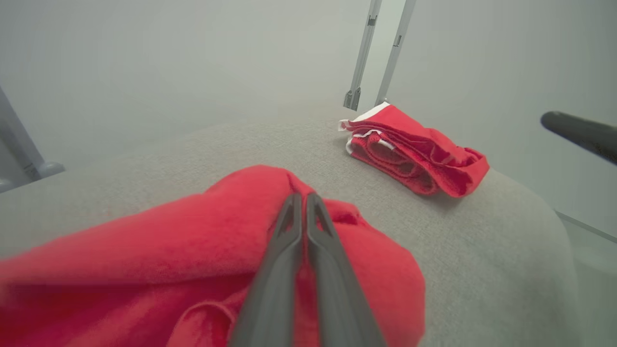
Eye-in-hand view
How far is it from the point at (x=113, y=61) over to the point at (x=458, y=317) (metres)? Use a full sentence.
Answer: The segment joining the point at (x=113, y=61) and the point at (x=458, y=317) has a length of 0.634m.
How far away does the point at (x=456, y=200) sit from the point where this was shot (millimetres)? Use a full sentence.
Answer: From where the picture was taken, the point at (x=456, y=200) is about 278mm away.
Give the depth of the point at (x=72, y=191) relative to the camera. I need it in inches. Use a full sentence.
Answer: From where the picture was taken, the point at (x=72, y=191) is about 8.2in away.
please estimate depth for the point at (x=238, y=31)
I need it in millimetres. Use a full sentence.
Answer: The point at (x=238, y=31) appears at a camera distance of 560mm.
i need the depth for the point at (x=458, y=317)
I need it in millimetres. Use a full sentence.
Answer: In this image, the depth of the point at (x=458, y=317) is roughly 173mm.
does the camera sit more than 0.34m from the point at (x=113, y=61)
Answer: Yep.
